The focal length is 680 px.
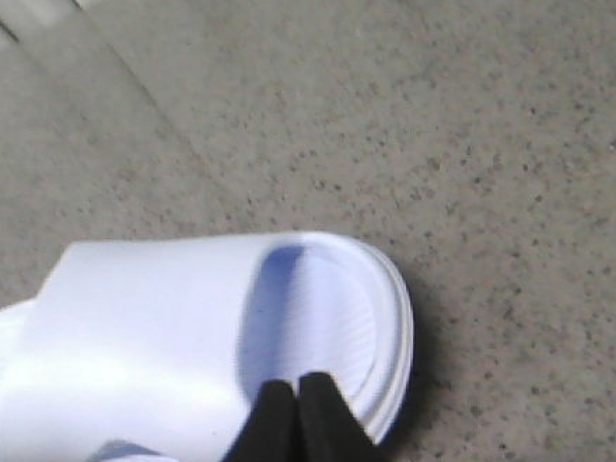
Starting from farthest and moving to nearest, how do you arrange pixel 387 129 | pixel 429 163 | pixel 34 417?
1. pixel 387 129
2. pixel 429 163
3. pixel 34 417

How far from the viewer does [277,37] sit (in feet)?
1.331

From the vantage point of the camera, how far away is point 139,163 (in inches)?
15.22

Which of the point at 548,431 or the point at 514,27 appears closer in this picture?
the point at 548,431

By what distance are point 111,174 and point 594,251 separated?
27.1 cm

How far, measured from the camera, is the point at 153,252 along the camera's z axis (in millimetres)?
249

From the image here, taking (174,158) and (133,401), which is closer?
(133,401)

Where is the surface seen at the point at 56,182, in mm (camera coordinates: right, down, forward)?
(-153, -29, 417)

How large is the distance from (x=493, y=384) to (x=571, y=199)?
0.238ft

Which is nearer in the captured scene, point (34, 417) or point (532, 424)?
point (532, 424)

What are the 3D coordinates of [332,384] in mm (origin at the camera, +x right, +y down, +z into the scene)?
(4, 24, 109)

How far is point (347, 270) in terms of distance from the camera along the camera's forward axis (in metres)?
0.231

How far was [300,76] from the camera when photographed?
1.202 feet

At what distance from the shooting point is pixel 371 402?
189 millimetres

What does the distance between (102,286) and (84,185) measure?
17.8cm

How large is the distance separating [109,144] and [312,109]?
0.145m

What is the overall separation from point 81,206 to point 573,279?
0.270m

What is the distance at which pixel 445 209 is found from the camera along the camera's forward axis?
25.9 centimetres

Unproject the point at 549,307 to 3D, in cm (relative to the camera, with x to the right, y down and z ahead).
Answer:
(7.5, 2.4, 21.4)

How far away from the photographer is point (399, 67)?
329 mm

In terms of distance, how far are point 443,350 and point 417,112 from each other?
0.121 m

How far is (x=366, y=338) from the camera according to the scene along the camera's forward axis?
0.686 ft

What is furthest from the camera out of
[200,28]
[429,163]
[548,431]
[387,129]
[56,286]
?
[200,28]
